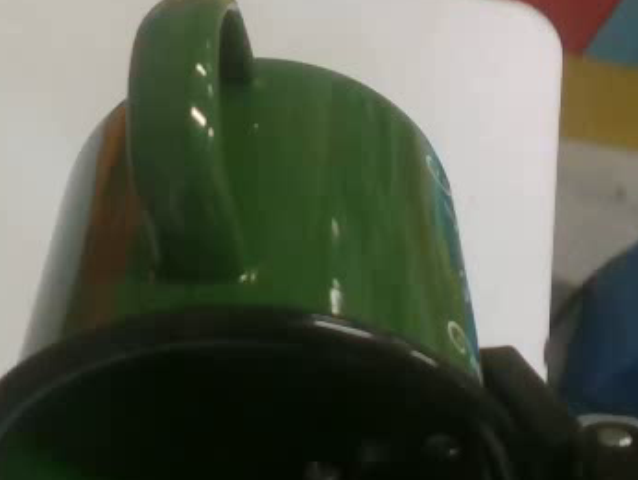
Based on this photo, what's the distance between the surface at <513, 80> and the surface at <541, 50> in centimeters?
=> 2.5
Which is the far one, the surface at <513, 80> or the surface at <613, 396>?
=> surface at <613, 396>
What distance is the surface at <251, 8> from the camera at in centimeters?
=> 55.2
I need to know which is nearer the camera, the surface at <622, 102> or the surface at <50, 187>.
=> surface at <50, 187>
How far does the camera sit from the surface at <576, 36> in centimeters?
=> 108.1
What distance separates the surface at <541, 50> from the camera in centimeters?
=> 57.4
Tell me the distance between the surface at <576, 36> and the surface at <622, 102>. [centimeters]
=> 14.7
